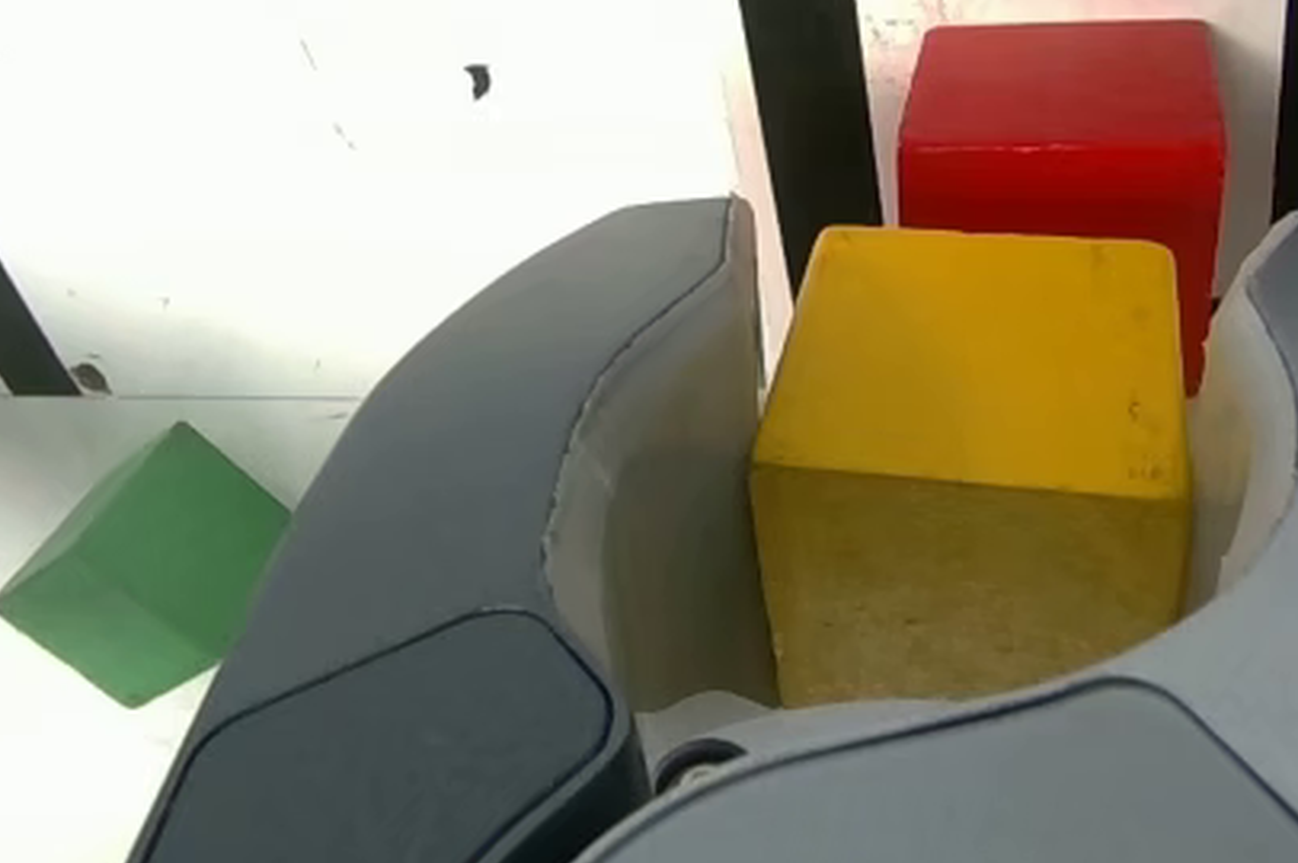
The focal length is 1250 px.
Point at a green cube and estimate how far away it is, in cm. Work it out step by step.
Position in the image: (145, 564)
Endpoints: (74, 667), (242, 470)
Span in pixels = √((242 − 74)² + (667 − 470)²) = 259 px
Real span ≈ 5.4 cm
Distance = focal length × real span ÷ span in pixels = 1250 × 5.4 ÷ 259 = 26.1 cm
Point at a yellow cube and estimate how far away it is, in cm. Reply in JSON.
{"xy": [973, 458], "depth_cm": 10.8}
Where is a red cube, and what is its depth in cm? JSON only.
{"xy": [1059, 129], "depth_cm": 15.6}
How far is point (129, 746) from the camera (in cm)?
37.2
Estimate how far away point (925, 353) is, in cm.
11.8
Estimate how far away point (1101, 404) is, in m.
0.110
